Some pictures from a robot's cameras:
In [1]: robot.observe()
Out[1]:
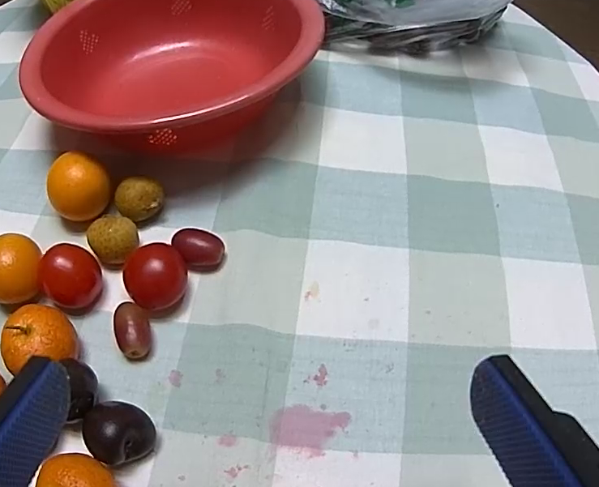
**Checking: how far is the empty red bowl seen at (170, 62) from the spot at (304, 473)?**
The distance of the empty red bowl seen at (170, 62) from the spot at (304, 473) is about 11.7 in.

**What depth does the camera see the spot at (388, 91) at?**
The spot at (388, 91) sits 13.2 in from the camera.

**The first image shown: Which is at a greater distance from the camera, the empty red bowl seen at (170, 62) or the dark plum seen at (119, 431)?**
Between the empty red bowl seen at (170, 62) and the dark plum seen at (119, 431), the object deeper in the scene is the empty red bowl.

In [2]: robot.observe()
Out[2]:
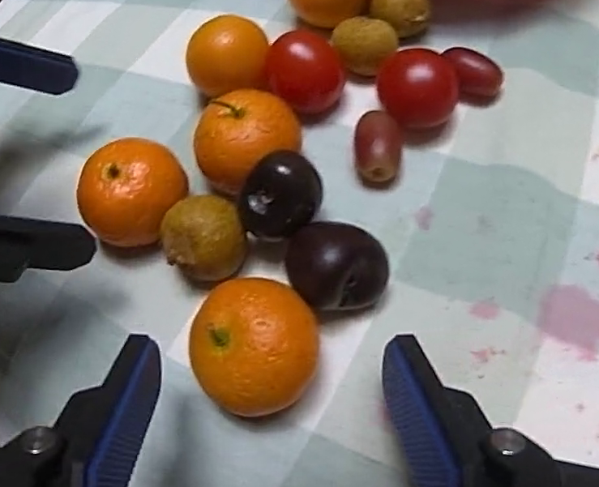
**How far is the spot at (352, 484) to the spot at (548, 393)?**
A string stretched from the spot at (352, 484) to the spot at (548, 393) would measure 2.5 in.

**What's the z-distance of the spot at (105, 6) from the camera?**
From where the picture was taken, the spot at (105, 6) is about 10.7 in away.

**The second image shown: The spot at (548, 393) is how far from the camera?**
The camera sees the spot at (548, 393) at a depth of 5.1 in.

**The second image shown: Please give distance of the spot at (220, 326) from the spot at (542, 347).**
The segment joining the spot at (220, 326) and the spot at (542, 347) has a length of 3.8 in.

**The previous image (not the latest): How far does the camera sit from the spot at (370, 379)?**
The camera sees the spot at (370, 379) at a depth of 8.7 in.

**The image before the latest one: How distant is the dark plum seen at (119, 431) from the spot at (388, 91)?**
A straight line from the spot at (388, 91) to the dark plum seen at (119, 431) would be 10.9 in long.

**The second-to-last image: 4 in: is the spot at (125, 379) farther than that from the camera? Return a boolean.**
true

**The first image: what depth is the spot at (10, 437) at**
The distance between the camera and the spot at (10, 437) comes out to 3.0 in.

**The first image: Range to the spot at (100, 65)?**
The spot at (100, 65) sits 13.1 in from the camera.

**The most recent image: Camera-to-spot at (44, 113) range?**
The spot at (44, 113) lies at roughly 9.0 in from the camera.

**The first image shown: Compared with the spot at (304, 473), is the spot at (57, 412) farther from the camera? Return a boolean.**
false

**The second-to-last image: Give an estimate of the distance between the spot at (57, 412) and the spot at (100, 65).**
The segment joining the spot at (57, 412) and the spot at (100, 65) has a length of 12.0 in.

